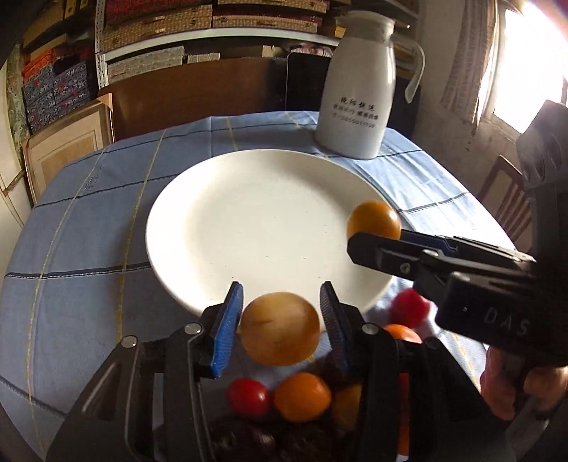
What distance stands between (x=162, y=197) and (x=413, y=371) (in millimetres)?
246

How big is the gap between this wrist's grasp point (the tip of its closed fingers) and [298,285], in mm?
56

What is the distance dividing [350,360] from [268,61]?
3.838 ft

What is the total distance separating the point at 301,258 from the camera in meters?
0.205

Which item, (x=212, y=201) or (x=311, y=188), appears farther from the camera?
(x=311, y=188)

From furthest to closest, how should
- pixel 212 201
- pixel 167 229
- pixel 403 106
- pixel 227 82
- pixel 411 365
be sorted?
pixel 403 106 → pixel 227 82 → pixel 212 201 → pixel 167 229 → pixel 411 365

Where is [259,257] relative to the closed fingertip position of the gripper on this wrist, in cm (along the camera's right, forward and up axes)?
(-1.9, 7.2, 1.3)

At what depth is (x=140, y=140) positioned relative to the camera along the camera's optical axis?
1.287ft

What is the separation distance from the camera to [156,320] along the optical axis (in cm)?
15.4

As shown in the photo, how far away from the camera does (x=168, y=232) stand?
0.629 feet

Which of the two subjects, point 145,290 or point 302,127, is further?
point 302,127

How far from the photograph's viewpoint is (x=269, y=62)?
32.66 inches

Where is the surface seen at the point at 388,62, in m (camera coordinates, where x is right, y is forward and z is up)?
(0.190, 0.260, 0.302)

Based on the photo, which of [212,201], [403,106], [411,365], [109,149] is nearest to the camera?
[411,365]

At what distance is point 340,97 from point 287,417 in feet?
1.387

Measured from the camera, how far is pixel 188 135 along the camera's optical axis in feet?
1.317

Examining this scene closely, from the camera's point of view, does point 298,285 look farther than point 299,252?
No

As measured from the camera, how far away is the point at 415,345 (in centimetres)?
6.8

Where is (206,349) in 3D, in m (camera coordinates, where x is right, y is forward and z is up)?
(-0.027, 0.069, -0.042)

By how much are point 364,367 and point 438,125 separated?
5.294 ft

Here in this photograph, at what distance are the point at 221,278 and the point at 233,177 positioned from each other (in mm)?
148

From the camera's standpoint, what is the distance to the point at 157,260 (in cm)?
15.2

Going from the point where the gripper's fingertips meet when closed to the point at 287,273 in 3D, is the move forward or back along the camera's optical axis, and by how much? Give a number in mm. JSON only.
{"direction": "forward", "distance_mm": 62}

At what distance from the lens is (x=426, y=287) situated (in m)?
0.074

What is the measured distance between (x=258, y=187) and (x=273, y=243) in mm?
92

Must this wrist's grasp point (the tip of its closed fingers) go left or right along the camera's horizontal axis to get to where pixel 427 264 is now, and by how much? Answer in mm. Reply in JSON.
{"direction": "right", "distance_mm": 63}

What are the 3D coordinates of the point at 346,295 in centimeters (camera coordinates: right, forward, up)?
(5.5, 17.2, -5.2)
